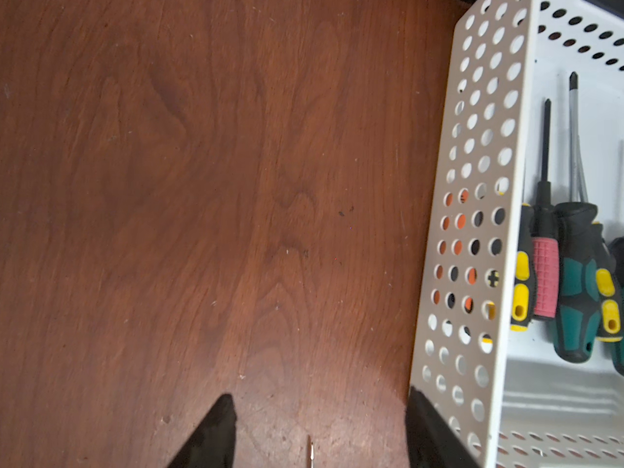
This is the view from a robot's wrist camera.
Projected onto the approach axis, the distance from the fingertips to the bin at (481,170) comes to 11.7 centimeters.
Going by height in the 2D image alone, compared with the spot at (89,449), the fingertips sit higher.
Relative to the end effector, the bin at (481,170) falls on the right.
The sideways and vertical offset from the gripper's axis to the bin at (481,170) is 9.3 centimeters right and 2.5 centimeters up.
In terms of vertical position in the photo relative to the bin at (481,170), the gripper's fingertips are further down.
